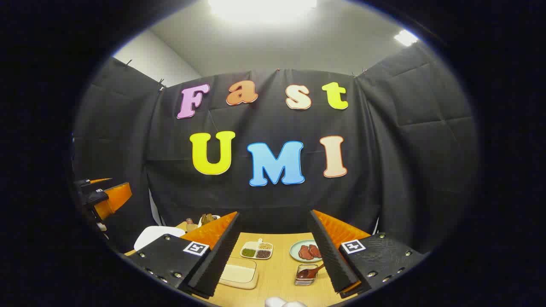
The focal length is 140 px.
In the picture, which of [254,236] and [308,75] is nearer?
[254,236]

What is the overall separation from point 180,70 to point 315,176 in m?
2.485

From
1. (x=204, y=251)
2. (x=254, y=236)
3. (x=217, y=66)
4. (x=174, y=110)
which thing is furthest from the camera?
(x=217, y=66)

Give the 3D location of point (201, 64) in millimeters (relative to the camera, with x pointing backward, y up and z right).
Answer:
(-1497, 1693, -1179)

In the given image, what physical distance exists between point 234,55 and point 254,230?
8.112 feet

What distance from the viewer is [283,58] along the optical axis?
1675 mm

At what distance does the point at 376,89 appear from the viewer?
2.566 feet

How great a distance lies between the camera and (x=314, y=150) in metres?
0.878

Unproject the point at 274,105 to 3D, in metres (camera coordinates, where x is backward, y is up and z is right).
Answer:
(-0.912, 0.406, -0.004)

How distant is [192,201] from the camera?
2.587ft

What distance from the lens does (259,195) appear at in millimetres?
846

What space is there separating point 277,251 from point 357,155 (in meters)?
0.869

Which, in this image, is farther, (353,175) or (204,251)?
(353,175)

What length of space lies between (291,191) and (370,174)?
23.13 inches

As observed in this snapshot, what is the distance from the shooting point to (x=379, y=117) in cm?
81.3

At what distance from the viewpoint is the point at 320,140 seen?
2.889ft

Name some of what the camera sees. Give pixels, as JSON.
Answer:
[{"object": "wooden table", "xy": [277, 277]}, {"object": "small clear holder", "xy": [304, 281]}, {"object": "rice tray", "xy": [238, 273]}, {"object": "cooker", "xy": [153, 234]}]

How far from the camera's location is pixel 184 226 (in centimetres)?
69.3
